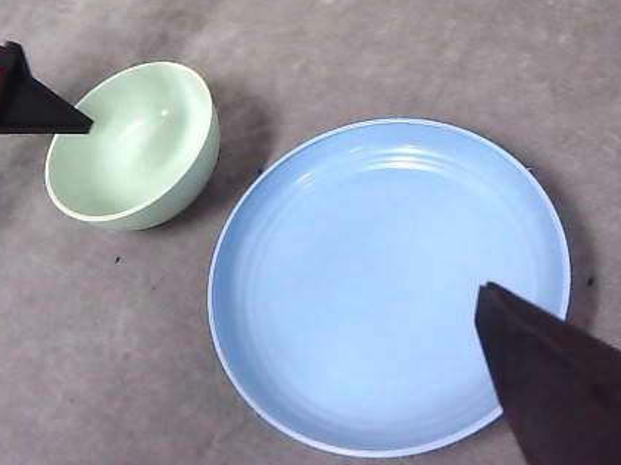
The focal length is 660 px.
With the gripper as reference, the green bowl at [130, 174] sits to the left.
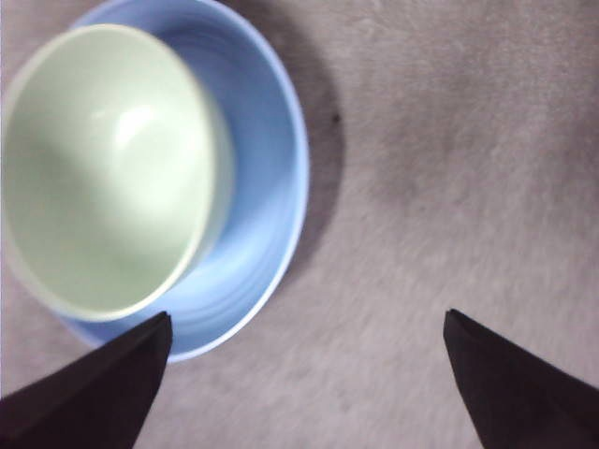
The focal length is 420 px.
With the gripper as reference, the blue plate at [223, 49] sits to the left.
